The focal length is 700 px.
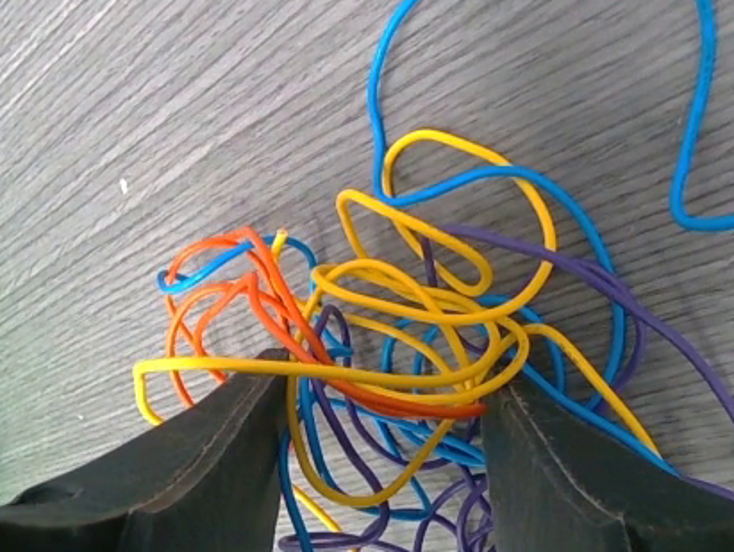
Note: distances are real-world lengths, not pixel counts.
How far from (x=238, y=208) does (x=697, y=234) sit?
0.349 ft

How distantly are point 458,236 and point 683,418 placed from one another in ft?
0.184

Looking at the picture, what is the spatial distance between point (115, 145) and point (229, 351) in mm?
64

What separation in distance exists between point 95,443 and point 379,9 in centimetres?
17.8

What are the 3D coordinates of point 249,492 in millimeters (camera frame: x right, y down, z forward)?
(-18, 34, 109)

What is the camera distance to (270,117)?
0.163 metres

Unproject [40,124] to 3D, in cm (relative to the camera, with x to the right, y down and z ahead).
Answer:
(-9.6, -4.5, 20.9)

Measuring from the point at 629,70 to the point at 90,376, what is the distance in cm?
19.0

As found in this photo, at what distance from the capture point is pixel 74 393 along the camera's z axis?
0.240 meters

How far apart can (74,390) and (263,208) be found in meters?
0.114

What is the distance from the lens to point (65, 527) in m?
0.051

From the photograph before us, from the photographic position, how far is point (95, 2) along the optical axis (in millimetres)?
183

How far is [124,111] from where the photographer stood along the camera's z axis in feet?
0.619

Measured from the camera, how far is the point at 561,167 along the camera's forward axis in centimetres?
13.0

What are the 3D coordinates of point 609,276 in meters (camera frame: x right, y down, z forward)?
(0.045, 0.000, 0.129)

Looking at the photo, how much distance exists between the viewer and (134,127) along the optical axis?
0.188 m

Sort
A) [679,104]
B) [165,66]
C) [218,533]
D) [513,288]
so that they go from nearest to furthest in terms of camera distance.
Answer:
1. [218,533]
2. [679,104]
3. [513,288]
4. [165,66]

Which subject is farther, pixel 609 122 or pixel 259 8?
pixel 259 8

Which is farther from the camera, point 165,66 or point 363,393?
point 165,66

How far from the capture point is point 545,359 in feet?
0.459

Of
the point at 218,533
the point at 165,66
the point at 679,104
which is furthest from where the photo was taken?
the point at 165,66

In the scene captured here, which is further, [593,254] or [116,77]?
[116,77]

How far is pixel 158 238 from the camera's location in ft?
0.641
